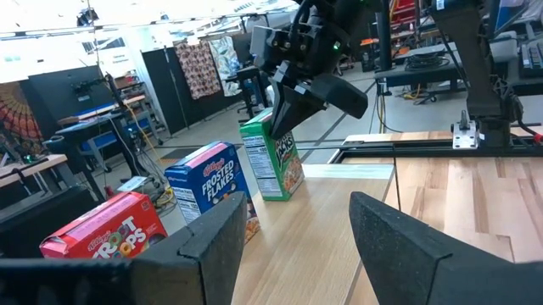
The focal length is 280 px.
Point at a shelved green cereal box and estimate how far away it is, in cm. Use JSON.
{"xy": [273, 157], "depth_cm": 38.0}
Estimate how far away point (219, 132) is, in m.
4.767
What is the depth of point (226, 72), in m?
5.807
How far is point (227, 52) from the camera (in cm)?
557.6
